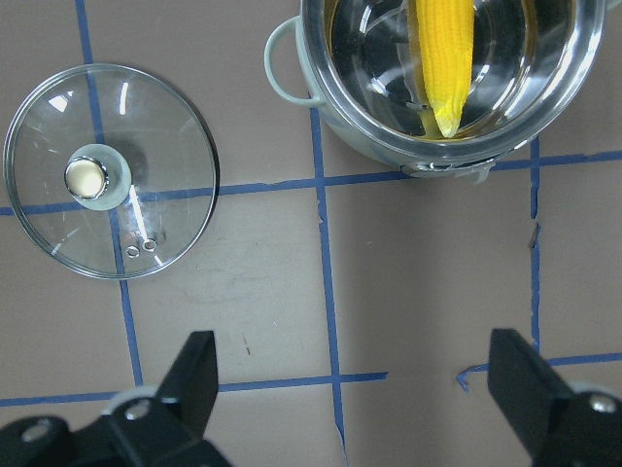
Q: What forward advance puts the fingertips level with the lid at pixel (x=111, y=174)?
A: 12.3in
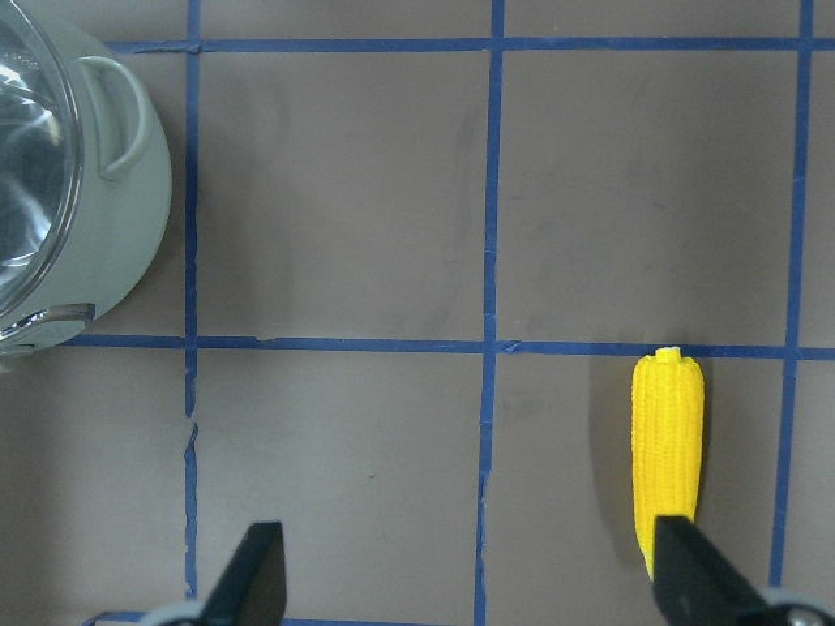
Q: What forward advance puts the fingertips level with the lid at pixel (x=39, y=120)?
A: 11.1in
